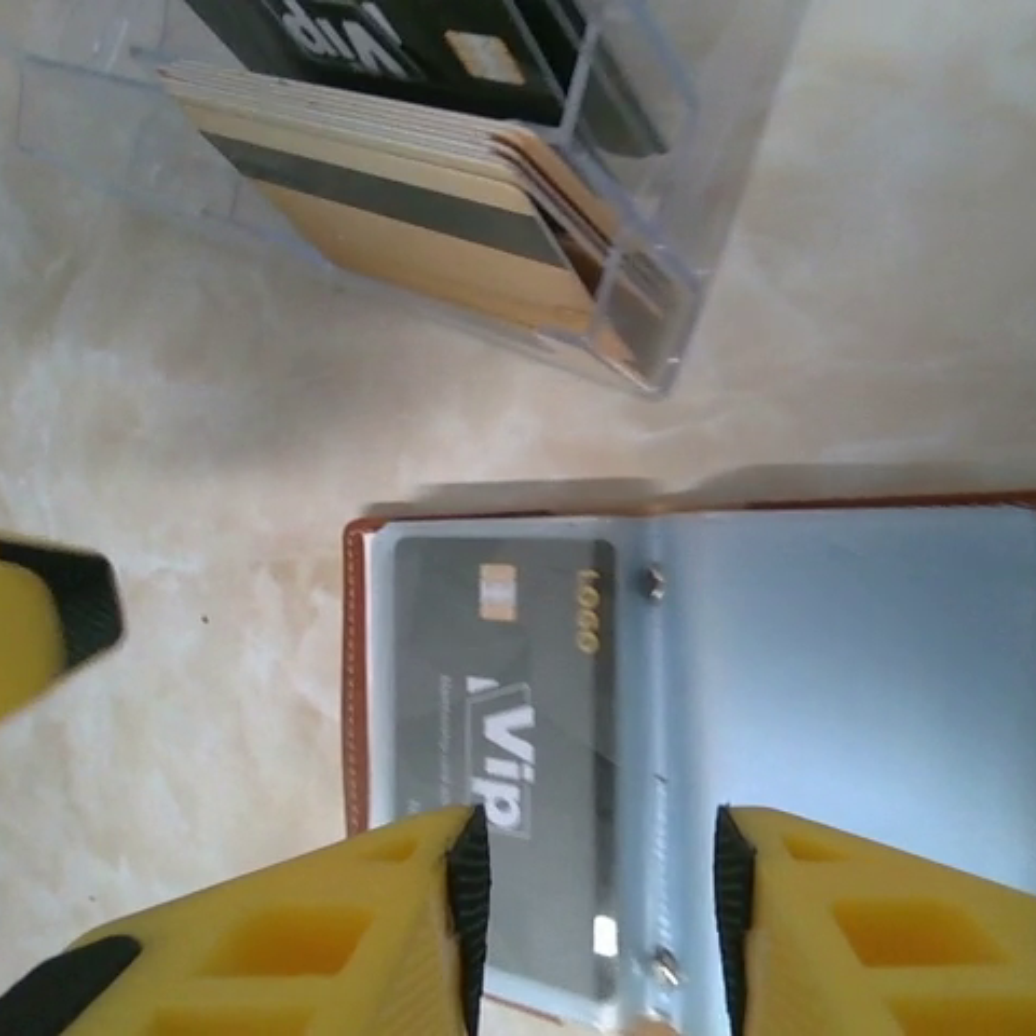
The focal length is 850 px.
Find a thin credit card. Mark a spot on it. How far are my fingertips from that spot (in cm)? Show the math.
Where the fingertips would meet: pixel (604, 848), depth ≈ 9.3 cm
Thin credit card: pixel (503, 652), depth ≈ 16.6 cm
Forward = object depth − fingertip depth = 16.6 − 9.3 = 7.3 cm
Right of the fingertips ≈ -1.9 cm
Down from the fingertips ≈ -1.1 cm
Total distance = √(forward² + right² + down²) = √(7.3² + (-1.9)² + (-1.1)²) = 7.6 cm
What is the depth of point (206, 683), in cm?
23.6
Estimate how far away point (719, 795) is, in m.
0.144
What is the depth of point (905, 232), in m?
0.140
